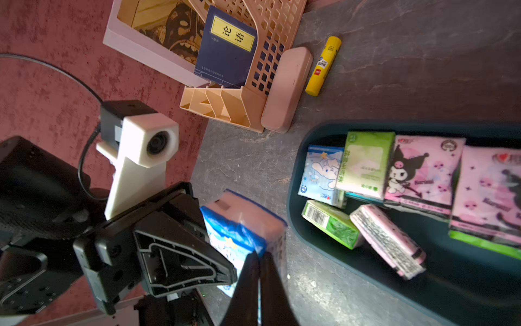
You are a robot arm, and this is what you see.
Would you say the blue pocket tissue pack near (323,156) or the yellow tube is closer to the gripper's fingertips?
(A) the yellow tube
(B) the blue pocket tissue pack
Answer: (B)
Relative to the gripper's fingertips, which is farther away, the pink pack near (426,157) or the pink case near (295,61)?
(A) the pink pack
(B) the pink case
Answer: (B)
